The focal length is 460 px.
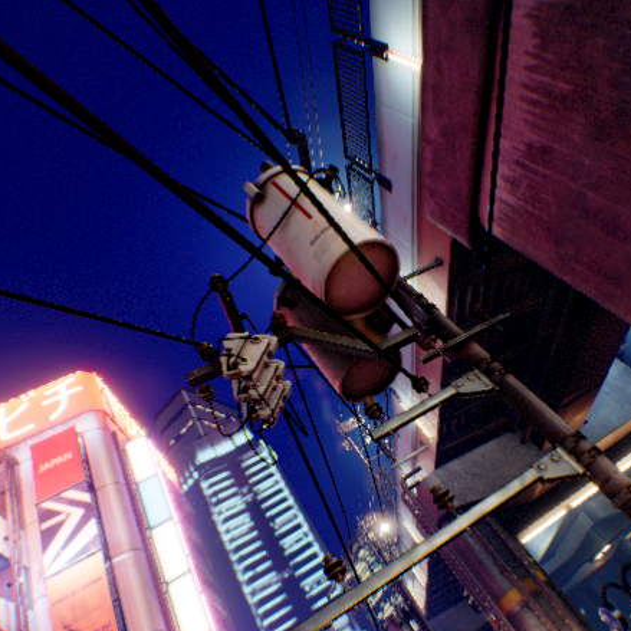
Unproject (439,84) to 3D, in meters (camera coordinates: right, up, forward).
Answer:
(1.71, 3.08, 6.45)

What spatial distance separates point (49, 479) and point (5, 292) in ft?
93.7

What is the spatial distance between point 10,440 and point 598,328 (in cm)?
3347

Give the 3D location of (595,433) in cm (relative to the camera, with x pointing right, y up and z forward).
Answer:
(987, -414, 1480)

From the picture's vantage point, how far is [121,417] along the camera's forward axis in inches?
1381

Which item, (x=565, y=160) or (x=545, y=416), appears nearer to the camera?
(x=545, y=416)

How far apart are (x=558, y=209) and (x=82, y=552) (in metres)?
26.4

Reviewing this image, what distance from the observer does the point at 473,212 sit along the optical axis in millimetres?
6822

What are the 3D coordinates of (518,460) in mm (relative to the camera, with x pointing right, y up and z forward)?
(6947, -4967, 14565)

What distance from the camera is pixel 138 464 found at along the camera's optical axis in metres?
29.6

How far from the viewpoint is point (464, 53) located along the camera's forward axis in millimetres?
5825

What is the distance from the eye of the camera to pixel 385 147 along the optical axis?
32.3 feet

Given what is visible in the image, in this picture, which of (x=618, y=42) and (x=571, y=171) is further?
(x=571, y=171)

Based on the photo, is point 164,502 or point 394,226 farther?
point 164,502

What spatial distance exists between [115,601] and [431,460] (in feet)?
57.9

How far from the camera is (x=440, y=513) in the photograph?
1398 centimetres

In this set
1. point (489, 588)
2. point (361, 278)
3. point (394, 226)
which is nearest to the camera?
point (361, 278)

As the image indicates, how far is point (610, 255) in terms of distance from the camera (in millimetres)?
4950

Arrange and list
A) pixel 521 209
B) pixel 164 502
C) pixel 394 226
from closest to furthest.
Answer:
pixel 521 209 < pixel 394 226 < pixel 164 502

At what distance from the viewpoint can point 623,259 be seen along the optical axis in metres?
4.82

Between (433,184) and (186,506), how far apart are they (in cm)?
3928

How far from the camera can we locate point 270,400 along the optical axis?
427 cm

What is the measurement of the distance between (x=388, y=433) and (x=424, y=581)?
24967 mm
